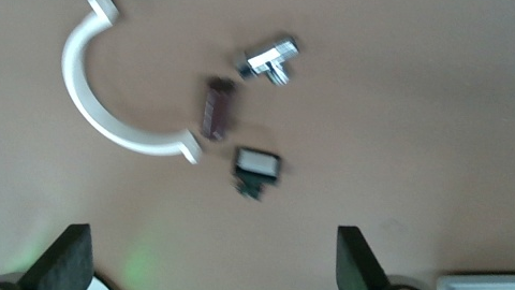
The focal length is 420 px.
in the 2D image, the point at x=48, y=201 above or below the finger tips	above
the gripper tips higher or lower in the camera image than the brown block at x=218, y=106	lower
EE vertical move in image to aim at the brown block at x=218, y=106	up
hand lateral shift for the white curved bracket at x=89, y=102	6.0 inches to the left
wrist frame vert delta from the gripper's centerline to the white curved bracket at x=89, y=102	1.0 inches up
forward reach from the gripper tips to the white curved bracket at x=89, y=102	11.2 inches
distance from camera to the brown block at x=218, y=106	16.3 inches
